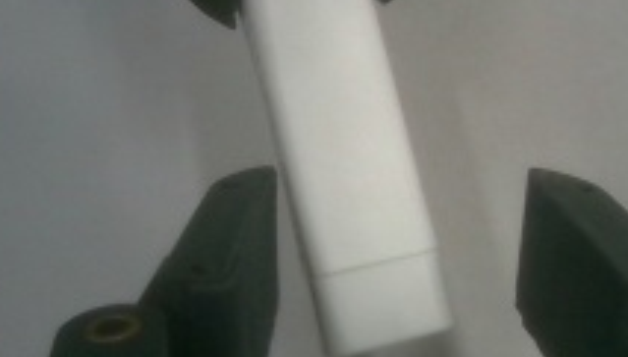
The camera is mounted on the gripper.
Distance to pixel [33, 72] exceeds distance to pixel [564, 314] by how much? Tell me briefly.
3 in farther.
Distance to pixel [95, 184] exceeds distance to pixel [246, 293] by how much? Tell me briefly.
3 in farther.
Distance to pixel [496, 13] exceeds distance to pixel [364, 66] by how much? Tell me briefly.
3 in farther.
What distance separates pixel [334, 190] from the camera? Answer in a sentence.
I'd say 4 in.
